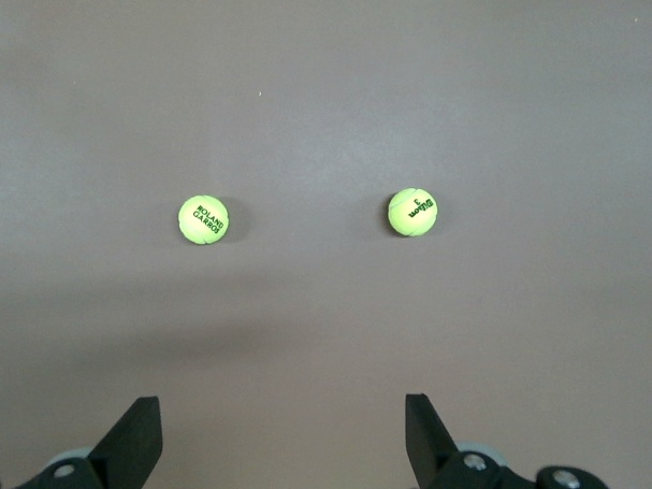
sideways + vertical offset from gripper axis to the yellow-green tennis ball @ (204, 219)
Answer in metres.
left by 0.127 m, up by 0.055 m

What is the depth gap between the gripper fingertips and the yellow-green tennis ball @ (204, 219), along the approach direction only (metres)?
~0.403 m

